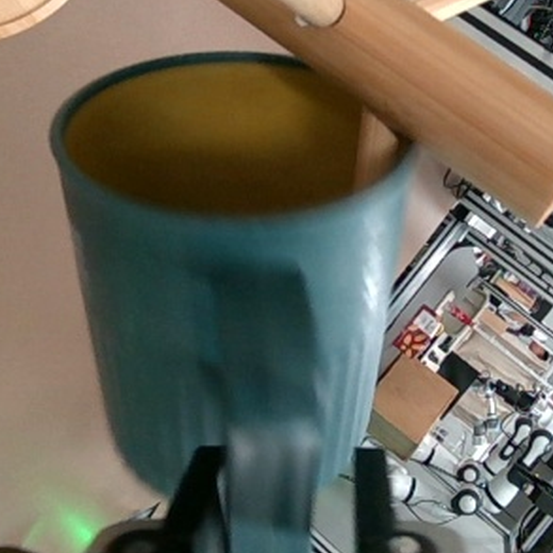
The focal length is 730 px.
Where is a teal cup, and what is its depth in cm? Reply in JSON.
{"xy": [238, 265], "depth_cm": 13.9}
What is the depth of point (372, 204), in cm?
14.7
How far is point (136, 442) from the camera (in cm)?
17.0
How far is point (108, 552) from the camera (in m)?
0.116
